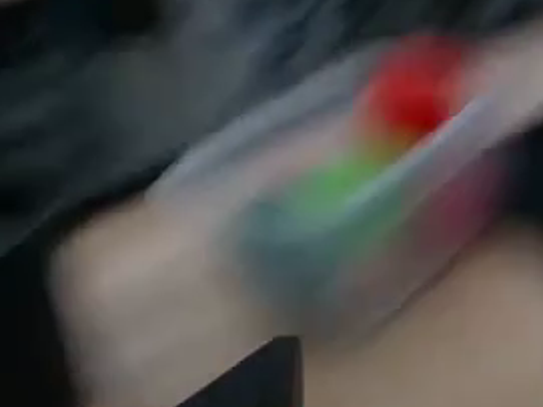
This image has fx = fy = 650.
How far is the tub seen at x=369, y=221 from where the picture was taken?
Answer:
297 mm
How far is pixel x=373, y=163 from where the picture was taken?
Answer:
302 mm
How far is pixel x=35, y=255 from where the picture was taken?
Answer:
287 mm
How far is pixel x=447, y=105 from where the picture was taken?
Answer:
340 mm
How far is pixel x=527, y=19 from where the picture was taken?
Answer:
683 mm
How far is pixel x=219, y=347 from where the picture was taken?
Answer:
333 mm
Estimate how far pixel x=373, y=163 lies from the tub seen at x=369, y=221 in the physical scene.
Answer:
28 mm
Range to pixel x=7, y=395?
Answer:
299 mm
